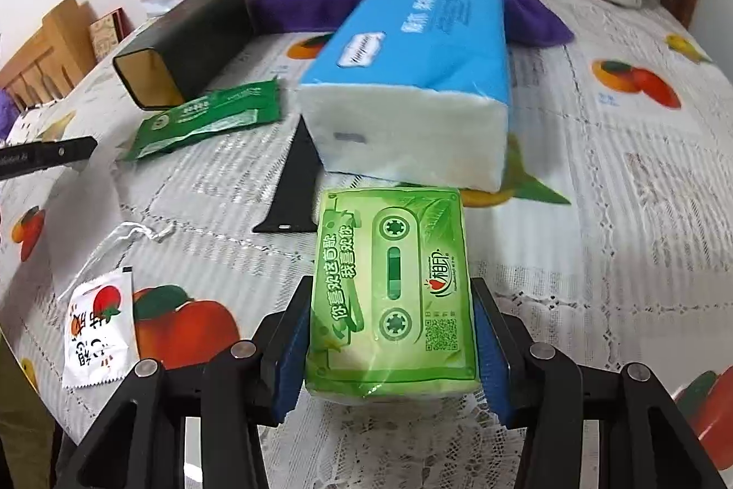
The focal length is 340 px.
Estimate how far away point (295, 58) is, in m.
0.25
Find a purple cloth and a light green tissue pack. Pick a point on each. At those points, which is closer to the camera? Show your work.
Purple cloth: pixel (320, 8), depth ≈ 25.9 cm
Light green tissue pack: pixel (390, 322), depth ≈ 9.6 cm
Compare the depths: 9.6 < 25.9
Closer: light green tissue pack
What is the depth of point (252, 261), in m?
0.14
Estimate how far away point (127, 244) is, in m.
0.15
